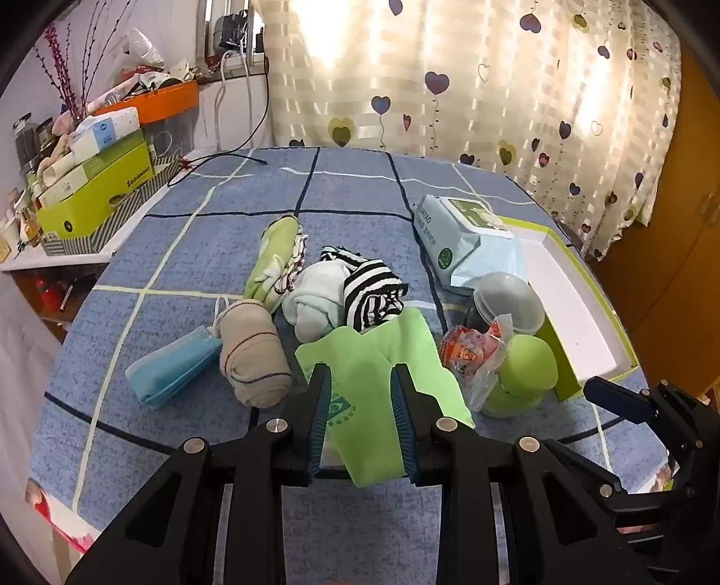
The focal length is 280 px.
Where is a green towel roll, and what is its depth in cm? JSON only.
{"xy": [275, 261], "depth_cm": 22.0}
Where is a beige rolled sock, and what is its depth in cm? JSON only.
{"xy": [252, 356], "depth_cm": 17.4}
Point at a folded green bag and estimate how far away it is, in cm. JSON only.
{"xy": [369, 387], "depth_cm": 15.9}
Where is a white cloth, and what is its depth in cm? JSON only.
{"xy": [317, 293], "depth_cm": 21.6}
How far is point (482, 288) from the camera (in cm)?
22.0
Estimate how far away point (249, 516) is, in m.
0.043
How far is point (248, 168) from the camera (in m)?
0.470
